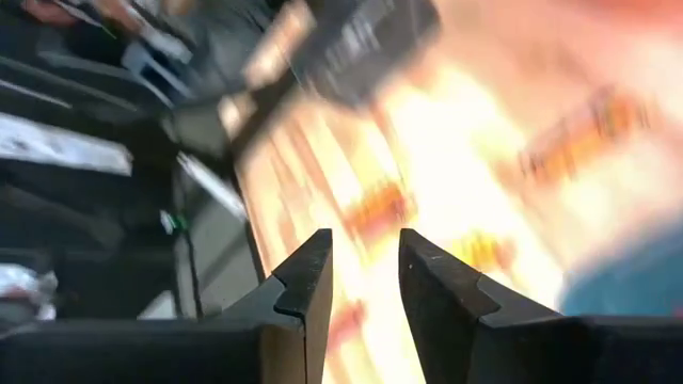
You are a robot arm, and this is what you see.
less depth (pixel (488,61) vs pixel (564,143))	pixel (564,143)
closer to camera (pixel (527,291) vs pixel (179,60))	pixel (527,291)
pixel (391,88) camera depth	47.3 cm
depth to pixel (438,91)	42.0 cm
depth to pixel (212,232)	72.1 cm
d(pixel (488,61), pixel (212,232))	59.3 cm
